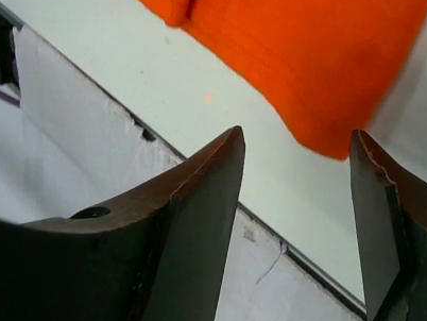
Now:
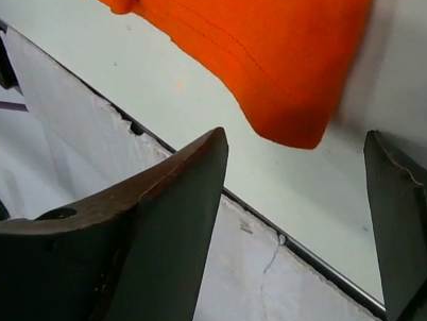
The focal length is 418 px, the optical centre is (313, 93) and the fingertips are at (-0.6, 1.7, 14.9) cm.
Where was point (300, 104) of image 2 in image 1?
[340, 121]
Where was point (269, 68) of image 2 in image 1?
[319, 88]
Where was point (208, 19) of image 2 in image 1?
[262, 42]
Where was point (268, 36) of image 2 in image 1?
[321, 63]
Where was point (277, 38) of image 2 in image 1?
[329, 65]
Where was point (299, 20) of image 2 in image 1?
[348, 53]
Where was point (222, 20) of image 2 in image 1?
[276, 45]
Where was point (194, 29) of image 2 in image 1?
[245, 49]
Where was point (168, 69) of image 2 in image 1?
[201, 82]
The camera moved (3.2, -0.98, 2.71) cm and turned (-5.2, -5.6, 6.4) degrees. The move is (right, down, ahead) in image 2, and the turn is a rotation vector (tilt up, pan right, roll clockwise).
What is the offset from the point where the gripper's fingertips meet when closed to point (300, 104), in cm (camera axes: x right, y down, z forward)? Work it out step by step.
Same point in image 1: (340, 121)
Lens distortion: small
With the camera's turn undone = (340, 121) rotated by (5.2, 5.6, -6.4) degrees = (382, 78)
Parallax in x = 382 - 300 = 82 px
Pixels from centre = 382 - 313 = 69 px
Depth = (focal length * move right - pixels from centre * move ahead) / parallax = (418 * 3.2 - 69 * 2.71) / 82 = (1337.6 - 186.99) / 82 = 1150.61 / 82 = 14.0 cm
Right of the camera = (x - centre x) * depth / focal length = (300 - 313) * 14.0 / 418 = -0.4 cm
Down from the camera = (y - centre y) * depth / focal length = (104 - 93) * 14.0 / 418 = 0.4 cm
Offset = (right, down, depth) - fingertips = (-0.4, 0.4, 14.0) - (-0.6, 1.7, 14.9) = (0.2, -1.3, -0.9) cm
If I closed now, would that point be between the fingertips? maybe
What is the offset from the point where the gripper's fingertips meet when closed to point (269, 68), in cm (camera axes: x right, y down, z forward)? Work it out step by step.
Same point in image 1: (319, 88)
Lens distortion: small
With the camera's turn undone = (319, 88) rotated by (5.2, 5.6, -6.4) degrees = (357, 47)
Parallax in x = 357 - 269 = 88 px
Pixels from centre = 357 - 313 = 44 px
Depth = (focal length * move right - pixels from centre * move ahead) / parallax = (418 * 3.2 - 44 * 2.71) / 88 = (1337.6 - 119.24) / 88 = 1218.36 / 88 = 13.8 cm
Right of the camera = (x - centre x) * depth / focal length = (269 - 313) * 13.8 / 418 = -1.5 cm
Down from the camera = (y - centre y) * depth / focal length = (68 - 93) * 13.8 / 418 = -0.8 cm
Offset = (right, down, depth) - fingertips = (-1.5, -0.8, 13.8) - (-0.6, 1.7, 14.9) = (-0.9, -2.5, -1.1) cm
If I closed now, would that point be between the fingertips? no
